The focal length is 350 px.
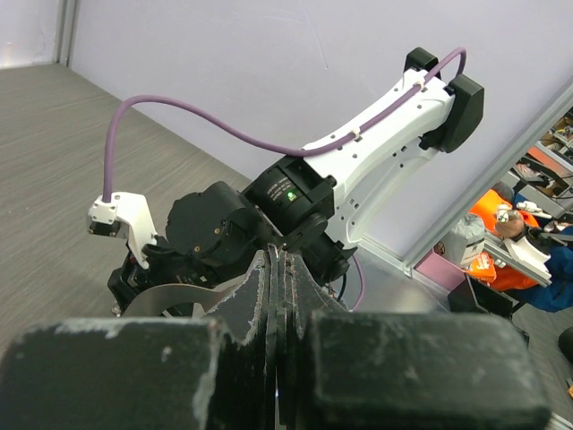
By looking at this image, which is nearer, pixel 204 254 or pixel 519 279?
pixel 204 254

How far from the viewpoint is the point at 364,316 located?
35 millimetres

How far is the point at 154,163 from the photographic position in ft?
2.381

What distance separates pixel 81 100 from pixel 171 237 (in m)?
0.662

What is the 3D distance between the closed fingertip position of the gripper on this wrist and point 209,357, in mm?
114

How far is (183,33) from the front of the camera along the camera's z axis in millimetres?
773

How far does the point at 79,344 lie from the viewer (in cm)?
3.3

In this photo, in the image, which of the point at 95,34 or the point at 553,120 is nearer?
the point at 553,120

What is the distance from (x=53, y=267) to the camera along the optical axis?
17.87 inches

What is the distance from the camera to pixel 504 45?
0.643m

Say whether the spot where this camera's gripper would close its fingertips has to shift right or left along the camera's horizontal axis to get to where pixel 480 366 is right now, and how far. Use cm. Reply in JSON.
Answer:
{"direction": "right", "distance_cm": 2.1}

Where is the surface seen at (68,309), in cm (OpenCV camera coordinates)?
(-26.7, 11.3, 42.4)

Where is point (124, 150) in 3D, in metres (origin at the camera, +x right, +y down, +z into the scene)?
(-0.331, -0.136, 0.712)

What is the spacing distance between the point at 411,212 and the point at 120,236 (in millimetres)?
689

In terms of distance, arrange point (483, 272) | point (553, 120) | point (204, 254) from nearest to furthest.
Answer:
point (204, 254) < point (553, 120) < point (483, 272)

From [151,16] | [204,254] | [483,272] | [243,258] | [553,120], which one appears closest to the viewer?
[204,254]

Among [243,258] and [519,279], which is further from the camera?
[519,279]

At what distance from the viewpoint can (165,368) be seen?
3.1 centimetres

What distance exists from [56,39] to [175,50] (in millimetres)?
298

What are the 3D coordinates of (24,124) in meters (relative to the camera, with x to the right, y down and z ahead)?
(-0.475, -0.166, 0.628)

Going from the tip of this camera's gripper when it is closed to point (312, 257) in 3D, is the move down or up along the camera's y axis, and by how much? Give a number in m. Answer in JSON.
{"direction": "down", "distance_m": 0.046}

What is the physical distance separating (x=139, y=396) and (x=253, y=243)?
29.2 cm

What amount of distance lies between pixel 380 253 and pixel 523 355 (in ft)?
2.880

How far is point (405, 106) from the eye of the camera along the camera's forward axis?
14.75 inches

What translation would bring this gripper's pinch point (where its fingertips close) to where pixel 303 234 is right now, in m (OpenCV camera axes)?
(0.019, -0.002, 0.191)

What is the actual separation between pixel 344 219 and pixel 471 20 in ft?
1.485

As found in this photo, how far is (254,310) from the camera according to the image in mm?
84
